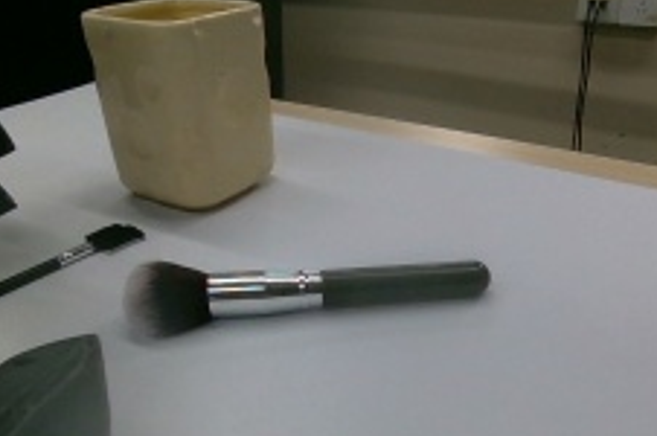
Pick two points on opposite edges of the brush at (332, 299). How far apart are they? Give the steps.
Real span ~ 15.5 cm
Edges: (126, 299), (466, 299)
Span in pixels = 466 - 126 = 340 px
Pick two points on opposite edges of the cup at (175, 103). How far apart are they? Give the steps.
Real span ~ 9.5 cm
Edges: (107, 113), (268, 90)
Span in pixels = sqrt((268 - 107)**2 + (113 - 90)**2) = 163 px
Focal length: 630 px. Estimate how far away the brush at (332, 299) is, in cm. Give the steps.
Depth = focal length * real span / span in pixels = 630 * 15.5 / 340 = 28.7 cm
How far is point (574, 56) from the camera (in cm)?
138.1
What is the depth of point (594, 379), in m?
0.249
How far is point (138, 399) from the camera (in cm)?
24.5
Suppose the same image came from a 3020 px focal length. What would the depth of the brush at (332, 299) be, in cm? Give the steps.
Depth = focal length * real span / span in pixels = 3020 * 15.5 / 340 = 137.7 cm
